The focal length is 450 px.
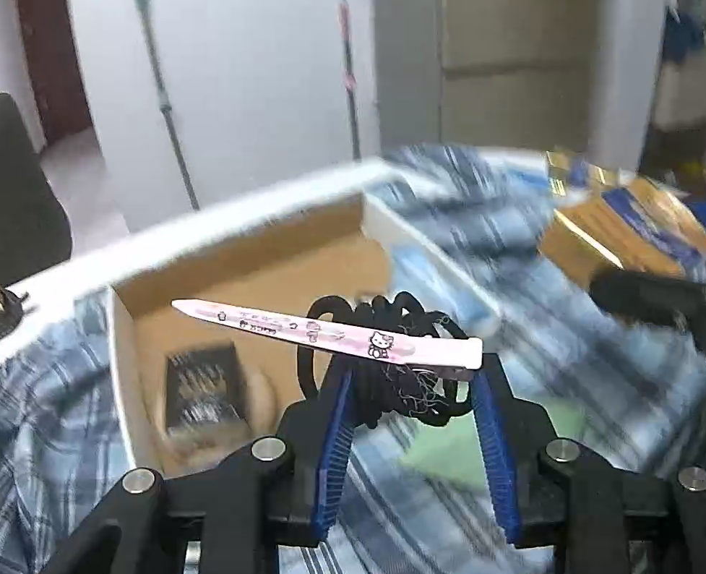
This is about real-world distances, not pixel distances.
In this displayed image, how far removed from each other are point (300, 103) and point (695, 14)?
216.6cm

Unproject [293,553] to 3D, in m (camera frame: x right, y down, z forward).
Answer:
(-0.036, 0.140, 0.203)

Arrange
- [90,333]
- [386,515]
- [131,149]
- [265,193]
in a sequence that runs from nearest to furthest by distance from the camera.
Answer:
[386,515], [90,333], [265,193], [131,149]

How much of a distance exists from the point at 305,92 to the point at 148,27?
0.566 meters

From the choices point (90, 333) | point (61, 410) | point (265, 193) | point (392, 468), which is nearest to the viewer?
point (392, 468)

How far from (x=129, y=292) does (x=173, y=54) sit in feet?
3.667

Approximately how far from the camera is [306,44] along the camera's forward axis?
1257 mm

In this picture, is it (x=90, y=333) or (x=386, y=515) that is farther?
(x=90, y=333)

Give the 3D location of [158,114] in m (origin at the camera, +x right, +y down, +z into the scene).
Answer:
(-0.624, -0.516, 1.220)

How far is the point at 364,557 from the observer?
19.9 cm

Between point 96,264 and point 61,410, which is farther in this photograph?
point 96,264

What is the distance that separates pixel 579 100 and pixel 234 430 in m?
1.342

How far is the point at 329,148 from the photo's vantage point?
1.510m

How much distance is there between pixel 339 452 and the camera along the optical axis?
0.300 feet

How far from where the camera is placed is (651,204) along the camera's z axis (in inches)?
6.70

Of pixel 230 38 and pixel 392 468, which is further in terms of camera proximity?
pixel 230 38

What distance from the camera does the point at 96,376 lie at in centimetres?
30.3

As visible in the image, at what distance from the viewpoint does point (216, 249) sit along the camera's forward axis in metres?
0.354

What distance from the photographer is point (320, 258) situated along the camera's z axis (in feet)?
1.286

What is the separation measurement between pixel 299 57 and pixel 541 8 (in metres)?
0.754

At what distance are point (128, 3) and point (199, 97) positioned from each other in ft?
1.285

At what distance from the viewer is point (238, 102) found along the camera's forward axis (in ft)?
4.254

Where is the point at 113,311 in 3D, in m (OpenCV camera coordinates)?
(-0.183, 0.021, 0.303)
